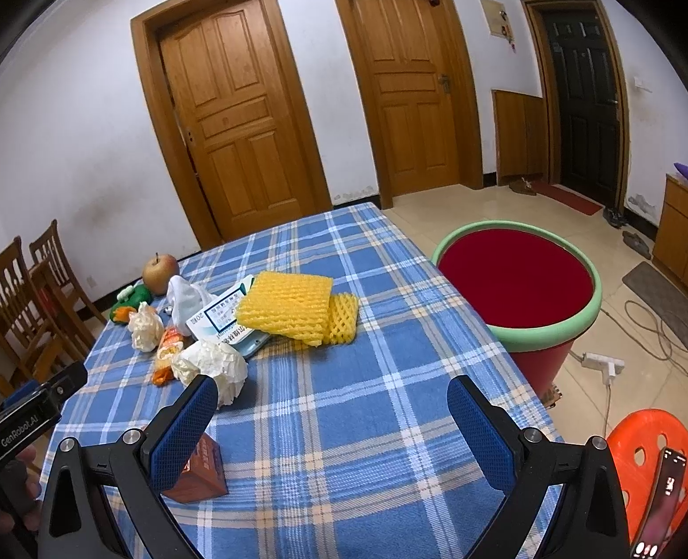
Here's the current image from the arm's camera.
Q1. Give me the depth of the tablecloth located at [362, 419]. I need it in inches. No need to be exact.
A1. 7 inches.

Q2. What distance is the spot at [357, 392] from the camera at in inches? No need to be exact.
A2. 8 inches.

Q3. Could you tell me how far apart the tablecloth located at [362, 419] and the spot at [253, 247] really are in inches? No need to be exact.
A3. 15 inches.

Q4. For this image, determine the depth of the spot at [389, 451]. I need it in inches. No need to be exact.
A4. 6 inches.

